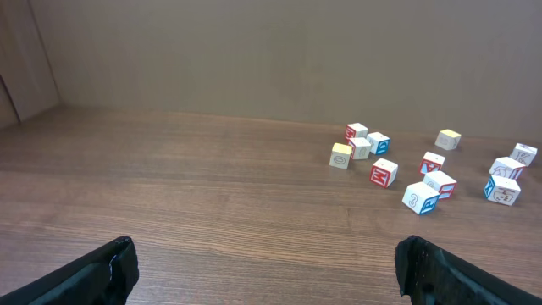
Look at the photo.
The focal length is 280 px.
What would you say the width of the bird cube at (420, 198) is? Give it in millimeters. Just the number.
44
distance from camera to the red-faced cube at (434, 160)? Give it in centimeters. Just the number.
44.6
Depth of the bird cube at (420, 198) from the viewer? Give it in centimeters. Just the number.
36.5
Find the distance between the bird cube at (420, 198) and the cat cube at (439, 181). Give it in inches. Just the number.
2.2
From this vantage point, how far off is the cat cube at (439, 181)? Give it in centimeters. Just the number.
39.3
